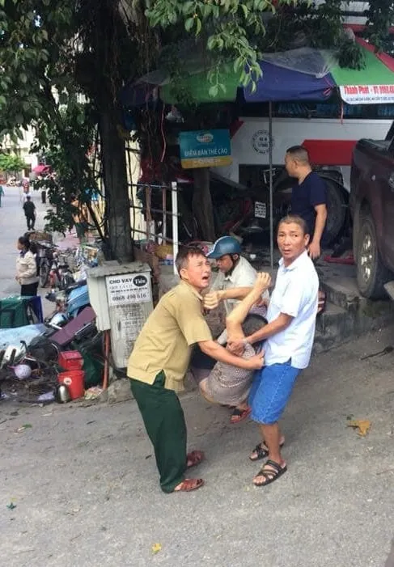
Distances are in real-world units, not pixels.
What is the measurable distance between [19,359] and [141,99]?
3654mm

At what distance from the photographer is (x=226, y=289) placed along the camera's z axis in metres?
4.24

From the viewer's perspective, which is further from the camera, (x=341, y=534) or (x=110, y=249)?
(x=110, y=249)

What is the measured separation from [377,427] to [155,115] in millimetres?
5295

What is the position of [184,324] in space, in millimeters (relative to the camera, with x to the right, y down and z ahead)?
(-70, 239, 3465)

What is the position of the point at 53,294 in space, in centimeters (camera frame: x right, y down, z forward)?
(-251, 20, 1045)

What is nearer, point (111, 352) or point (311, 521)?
point (311, 521)

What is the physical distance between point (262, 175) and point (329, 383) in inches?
179

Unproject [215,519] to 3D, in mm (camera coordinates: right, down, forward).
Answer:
(108, 1365, 3449)

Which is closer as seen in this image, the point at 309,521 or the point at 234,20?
the point at 309,521

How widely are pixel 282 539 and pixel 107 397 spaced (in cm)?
370

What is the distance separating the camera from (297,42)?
6.62 metres

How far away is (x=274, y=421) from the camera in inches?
142

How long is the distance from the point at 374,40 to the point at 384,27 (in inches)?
16.0

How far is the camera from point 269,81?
5859 millimetres

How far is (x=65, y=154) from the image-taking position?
8203 millimetres

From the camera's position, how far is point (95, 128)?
26.7 feet

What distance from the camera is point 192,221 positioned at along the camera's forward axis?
8336mm

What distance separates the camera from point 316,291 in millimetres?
3486

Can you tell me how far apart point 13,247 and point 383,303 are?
59.4ft

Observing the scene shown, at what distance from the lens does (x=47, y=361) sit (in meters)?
7.81

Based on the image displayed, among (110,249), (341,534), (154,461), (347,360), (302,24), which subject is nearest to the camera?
(341,534)

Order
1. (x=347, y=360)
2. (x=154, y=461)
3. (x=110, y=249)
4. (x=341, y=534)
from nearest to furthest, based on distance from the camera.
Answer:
(x=341, y=534), (x=154, y=461), (x=347, y=360), (x=110, y=249)
